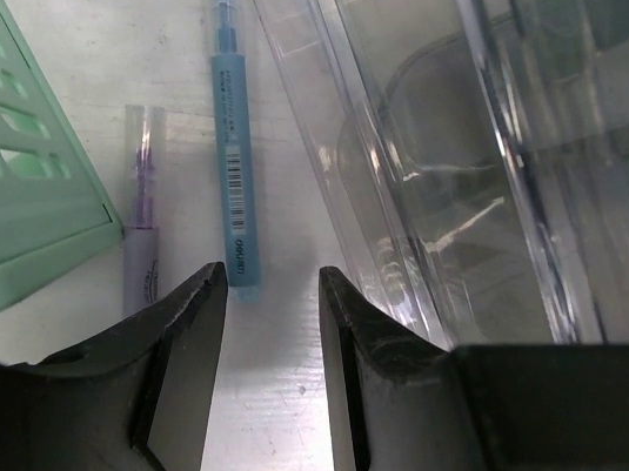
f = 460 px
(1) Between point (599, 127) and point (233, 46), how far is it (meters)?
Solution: ~0.147 metres
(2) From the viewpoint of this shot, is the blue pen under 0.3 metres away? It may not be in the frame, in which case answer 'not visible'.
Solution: Yes
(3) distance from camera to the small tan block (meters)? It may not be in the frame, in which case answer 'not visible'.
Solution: not visible
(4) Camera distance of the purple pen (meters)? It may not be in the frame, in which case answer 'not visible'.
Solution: ~0.145 metres
